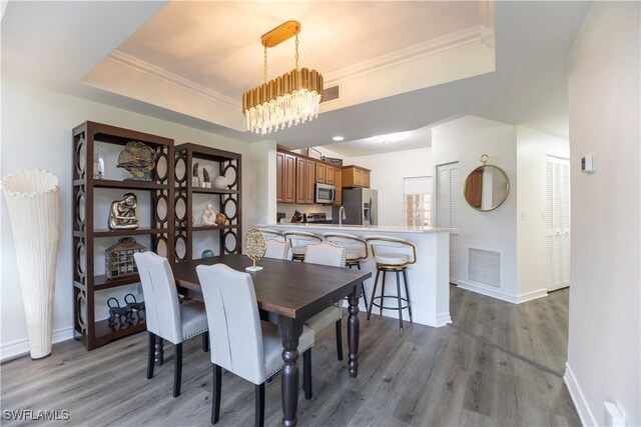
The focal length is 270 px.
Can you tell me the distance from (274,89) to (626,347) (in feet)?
8.18

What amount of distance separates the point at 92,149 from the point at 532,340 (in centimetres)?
439

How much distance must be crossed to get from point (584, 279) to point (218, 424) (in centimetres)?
231

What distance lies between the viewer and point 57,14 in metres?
1.53

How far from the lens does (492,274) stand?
12.9 feet

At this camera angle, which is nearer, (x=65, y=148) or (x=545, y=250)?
(x=65, y=148)

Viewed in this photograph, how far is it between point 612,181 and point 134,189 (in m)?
3.77

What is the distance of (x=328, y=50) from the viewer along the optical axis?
8.10 ft

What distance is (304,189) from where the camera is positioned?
5.38 metres

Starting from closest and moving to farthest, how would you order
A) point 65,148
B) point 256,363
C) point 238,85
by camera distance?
point 256,363, point 65,148, point 238,85

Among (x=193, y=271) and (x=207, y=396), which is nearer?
(x=207, y=396)

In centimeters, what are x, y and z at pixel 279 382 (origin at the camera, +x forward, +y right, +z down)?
(196, -29, 122)

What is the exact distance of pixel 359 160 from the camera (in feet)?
24.3

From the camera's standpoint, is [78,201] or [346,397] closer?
[346,397]

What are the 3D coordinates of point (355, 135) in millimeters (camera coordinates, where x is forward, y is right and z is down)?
(3916, 497, -1124)

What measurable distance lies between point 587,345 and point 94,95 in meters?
4.25

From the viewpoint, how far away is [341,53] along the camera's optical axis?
2.52m

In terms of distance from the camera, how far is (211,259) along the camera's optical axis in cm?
264

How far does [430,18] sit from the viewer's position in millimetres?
2020

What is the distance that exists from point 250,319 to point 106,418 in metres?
1.15

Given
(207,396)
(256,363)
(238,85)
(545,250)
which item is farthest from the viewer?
(545,250)

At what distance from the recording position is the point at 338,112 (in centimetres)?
303

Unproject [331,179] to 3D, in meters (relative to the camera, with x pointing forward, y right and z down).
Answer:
(6.18, 0.24, -0.77)
